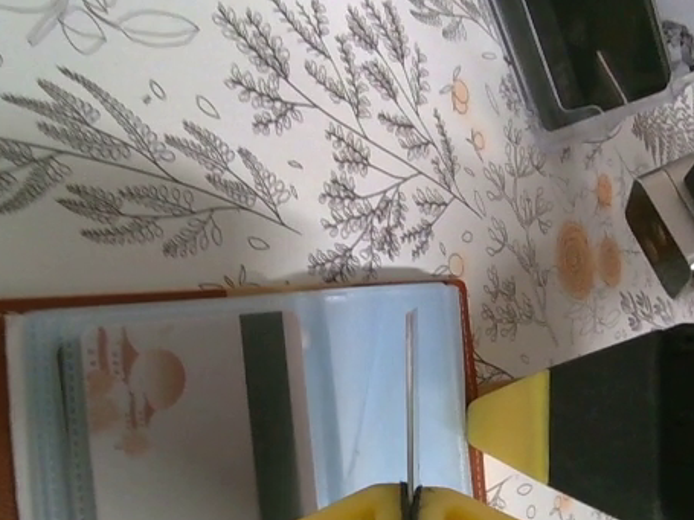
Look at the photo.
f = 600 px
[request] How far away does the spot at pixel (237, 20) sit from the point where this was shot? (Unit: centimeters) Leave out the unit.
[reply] 16.8
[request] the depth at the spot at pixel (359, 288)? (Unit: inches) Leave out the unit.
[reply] 7.1
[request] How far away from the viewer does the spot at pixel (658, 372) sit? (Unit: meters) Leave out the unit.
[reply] 0.168
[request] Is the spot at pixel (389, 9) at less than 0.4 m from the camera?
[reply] yes
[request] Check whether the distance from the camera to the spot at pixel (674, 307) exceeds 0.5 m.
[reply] no
